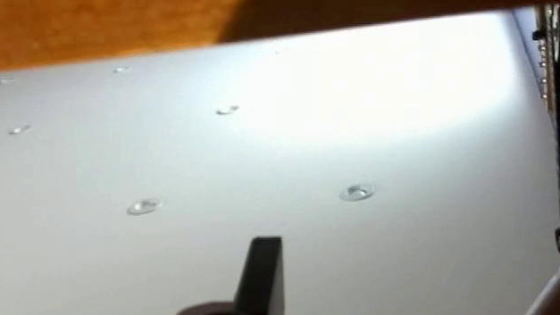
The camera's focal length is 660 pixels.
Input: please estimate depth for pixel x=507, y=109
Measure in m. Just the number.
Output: 2.669
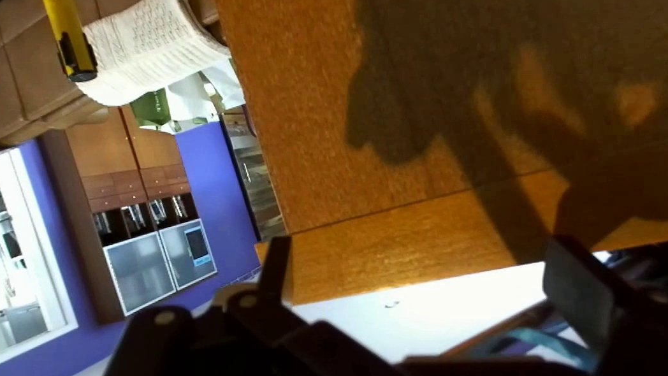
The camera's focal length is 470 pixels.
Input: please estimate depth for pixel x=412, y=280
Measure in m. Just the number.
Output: 0.190
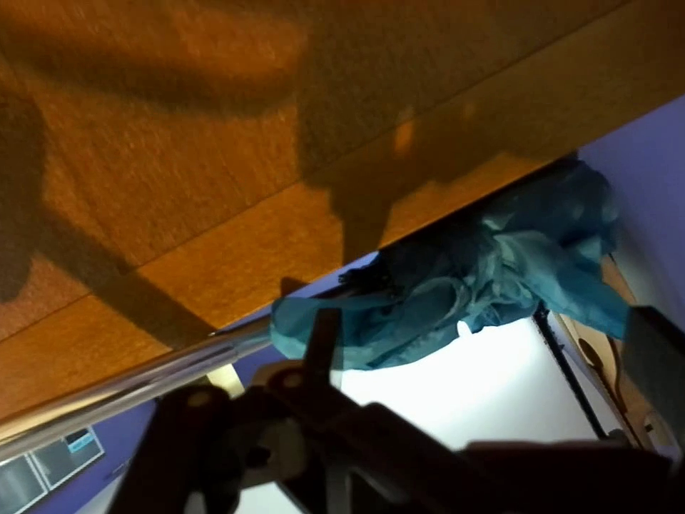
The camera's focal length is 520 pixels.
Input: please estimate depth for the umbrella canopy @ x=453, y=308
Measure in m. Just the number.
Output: 0.196
